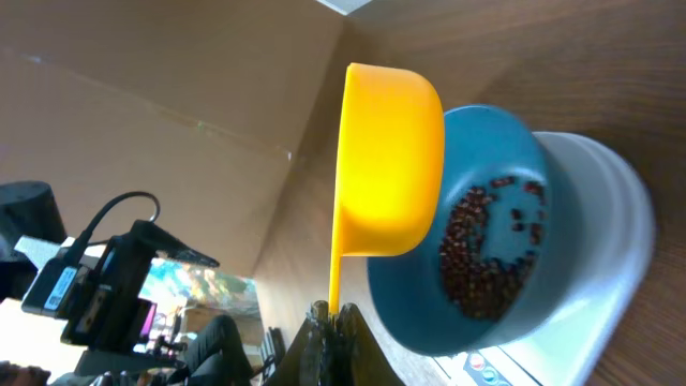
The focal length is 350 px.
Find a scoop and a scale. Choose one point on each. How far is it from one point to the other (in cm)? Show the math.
Scoop: pixel (391, 135), depth ≈ 10.4 cm
Scale: pixel (551, 358), depth ≈ 22.0 cm
Gap across the image ≈ 17.2 cm
Depth gap = 22.0 - 10.4 = 11.6 cm
Straight-line distance = √(gap across the image² + depth gap²) = √(17.2² + 11.6²) = 20.7 cm
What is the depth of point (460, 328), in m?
0.25
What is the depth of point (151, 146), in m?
0.90
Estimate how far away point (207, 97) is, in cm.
91.2
